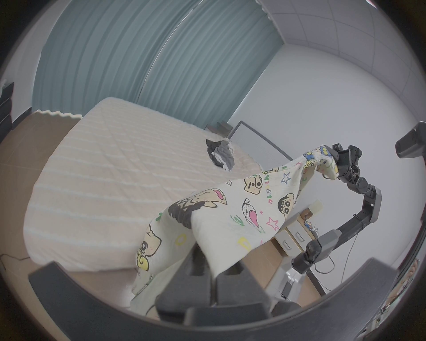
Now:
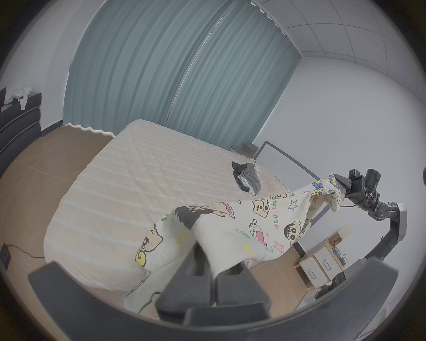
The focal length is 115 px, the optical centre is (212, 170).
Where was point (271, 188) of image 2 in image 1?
[244, 165]
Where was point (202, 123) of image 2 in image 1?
[176, 101]
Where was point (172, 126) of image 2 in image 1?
[144, 104]
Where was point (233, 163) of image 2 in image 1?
[207, 141]
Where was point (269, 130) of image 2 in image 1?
[245, 110]
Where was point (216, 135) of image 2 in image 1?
[191, 114]
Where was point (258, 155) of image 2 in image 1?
[233, 135]
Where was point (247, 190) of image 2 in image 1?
[221, 166]
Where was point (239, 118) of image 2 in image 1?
[215, 97]
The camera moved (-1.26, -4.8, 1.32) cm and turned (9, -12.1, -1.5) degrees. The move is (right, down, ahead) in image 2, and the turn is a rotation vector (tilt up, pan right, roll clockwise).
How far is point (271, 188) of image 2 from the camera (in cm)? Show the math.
Match in image 1: (244, 165)
Lens distortion: small
Corrected for the turn = (244, 165) rotated by (-9, 12.1, 1.5) degrees = (272, 185)
Parallax in y = 185 − 188 = -3 px, too small to triangulate
Depth by eye ≈ 123.2 cm
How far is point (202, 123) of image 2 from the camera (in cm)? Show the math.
Match in image 1: (176, 101)
Lens distortion: too large to triangulate
Depth by eye ≈ 170.6 cm
